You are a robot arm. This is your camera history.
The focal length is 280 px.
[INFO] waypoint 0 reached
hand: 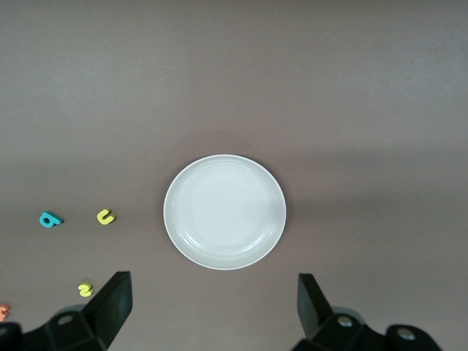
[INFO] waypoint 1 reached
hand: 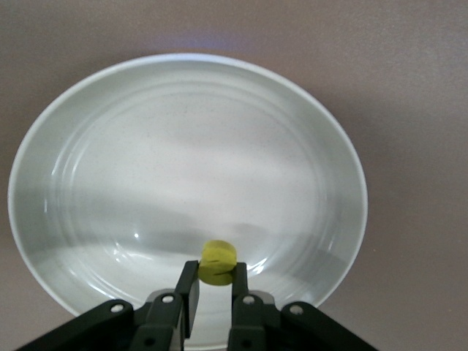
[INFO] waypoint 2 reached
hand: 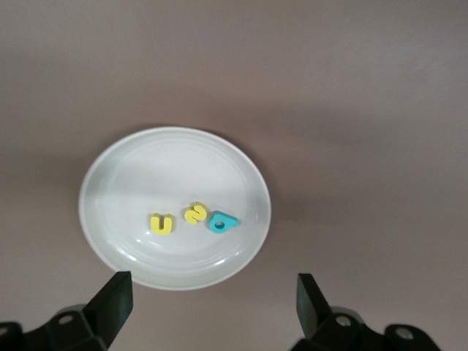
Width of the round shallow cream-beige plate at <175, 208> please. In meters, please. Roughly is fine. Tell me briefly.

About 0.20 meters across.

